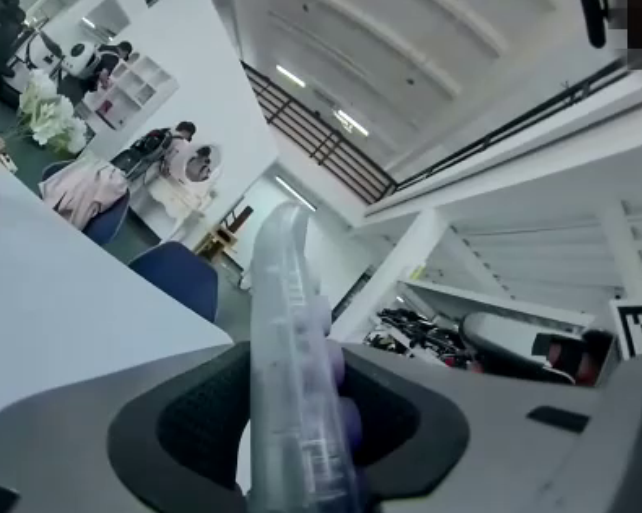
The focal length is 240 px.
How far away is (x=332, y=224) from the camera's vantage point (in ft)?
18.273

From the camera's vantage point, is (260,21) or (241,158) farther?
(260,21)

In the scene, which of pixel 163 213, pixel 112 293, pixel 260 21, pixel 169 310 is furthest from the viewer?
pixel 260 21

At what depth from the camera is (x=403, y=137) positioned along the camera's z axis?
6.817 meters

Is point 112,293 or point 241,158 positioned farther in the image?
point 241,158

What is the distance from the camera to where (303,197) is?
5458 mm

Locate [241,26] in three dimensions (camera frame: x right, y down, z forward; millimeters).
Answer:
(-1910, -6104, 4630)

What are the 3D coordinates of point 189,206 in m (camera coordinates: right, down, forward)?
(-1.490, -0.550, 2.489)

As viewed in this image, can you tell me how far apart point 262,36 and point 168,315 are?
330.81 inches

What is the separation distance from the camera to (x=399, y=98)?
18.518 feet

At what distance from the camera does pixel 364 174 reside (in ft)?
16.152

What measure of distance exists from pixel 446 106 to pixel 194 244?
6.116 meters

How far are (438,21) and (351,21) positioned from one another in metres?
2.047

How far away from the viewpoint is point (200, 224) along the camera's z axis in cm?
277.5

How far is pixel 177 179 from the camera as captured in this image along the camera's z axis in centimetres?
266.5

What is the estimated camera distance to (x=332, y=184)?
186.19 inches

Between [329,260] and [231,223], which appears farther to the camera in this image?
[329,260]

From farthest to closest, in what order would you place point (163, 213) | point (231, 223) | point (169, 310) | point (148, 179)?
point (231, 223)
point (163, 213)
point (148, 179)
point (169, 310)

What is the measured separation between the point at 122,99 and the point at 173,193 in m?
1.858

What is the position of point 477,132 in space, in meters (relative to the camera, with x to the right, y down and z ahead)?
(3.570, -2.640, 4.717)

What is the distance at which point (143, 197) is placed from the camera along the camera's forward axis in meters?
2.624

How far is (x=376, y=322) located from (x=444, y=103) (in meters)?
5.574

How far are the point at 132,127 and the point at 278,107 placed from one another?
3016mm
